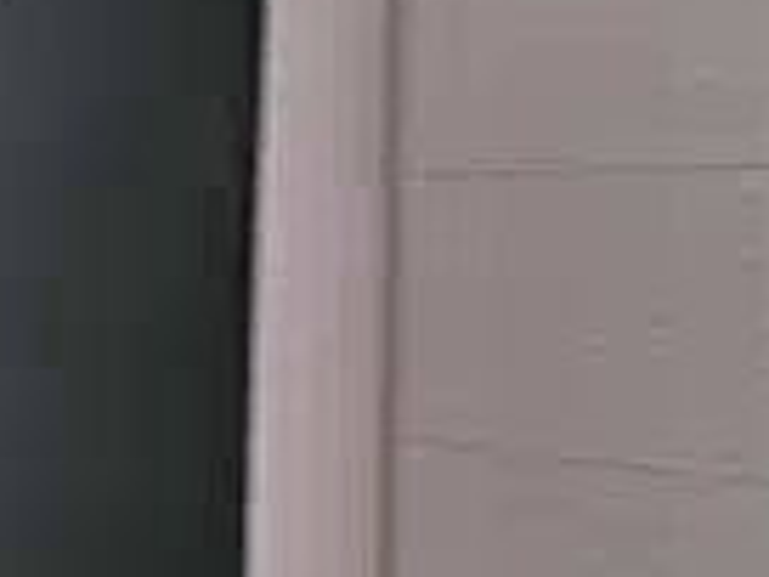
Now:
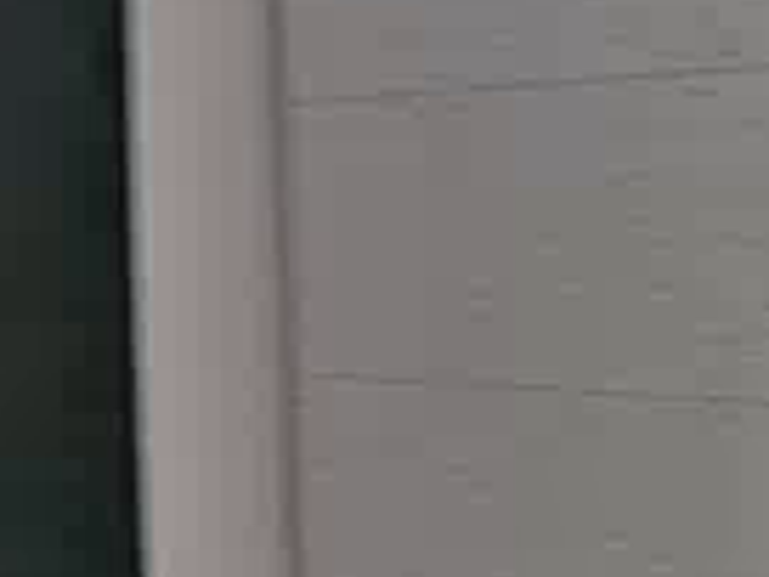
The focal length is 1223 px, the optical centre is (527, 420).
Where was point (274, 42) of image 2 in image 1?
[392, 116]
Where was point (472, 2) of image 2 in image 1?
[590, 87]
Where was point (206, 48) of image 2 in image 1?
[329, 121]
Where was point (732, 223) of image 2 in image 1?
out of view
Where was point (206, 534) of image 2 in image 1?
out of view
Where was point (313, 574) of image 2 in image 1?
out of view
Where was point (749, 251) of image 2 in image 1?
out of view
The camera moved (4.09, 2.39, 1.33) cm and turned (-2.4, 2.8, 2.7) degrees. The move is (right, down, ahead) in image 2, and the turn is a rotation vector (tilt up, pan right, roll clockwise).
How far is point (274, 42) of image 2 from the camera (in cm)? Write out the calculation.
Same point in image 1: (392, 116)
Lens distortion: small
Without the rotation = (392, 116) rotated by (2.4, -2.8, -2.7) degrees = (314, 67)
Parallax in x = 314 - 274 = 40 px
Pixels from centre = 314 - 527 = -213 px
Depth = (focal length · move right - pixels from centre · move ahead) / parallax = (1223 · 4.09 - (-213) · 1.33) / 40 = (5002.07 - (-283.29)) / 40 = 5285.36 / 40 = 132.1 cm
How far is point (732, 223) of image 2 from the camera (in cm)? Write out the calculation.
Same point in image 1: out of view, so can't triangulate
Depth by eye ≈ 109.1 cm
